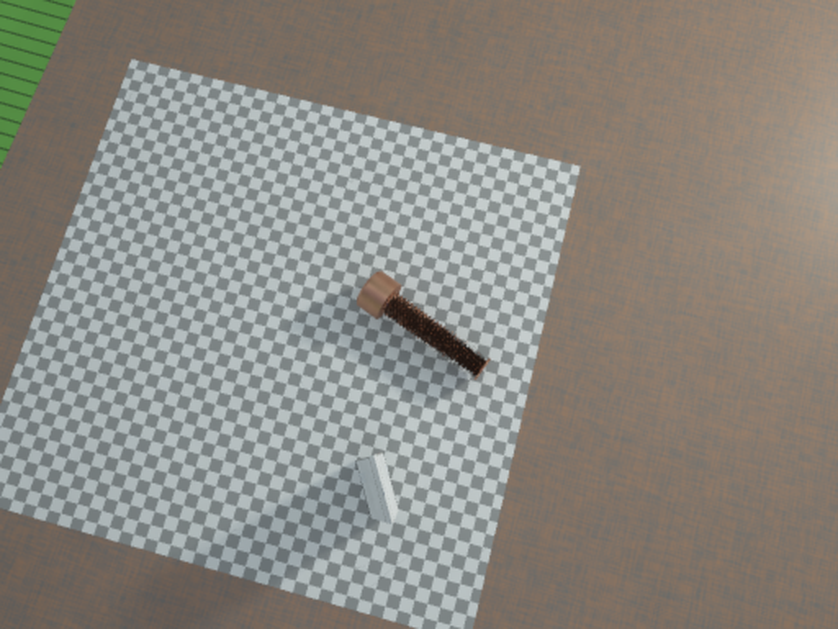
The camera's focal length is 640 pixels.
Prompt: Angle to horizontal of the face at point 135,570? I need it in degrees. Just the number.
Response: 0

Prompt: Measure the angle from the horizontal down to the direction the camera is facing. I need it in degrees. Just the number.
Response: 79

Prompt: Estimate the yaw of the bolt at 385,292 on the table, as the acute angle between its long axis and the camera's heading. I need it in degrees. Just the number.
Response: 49

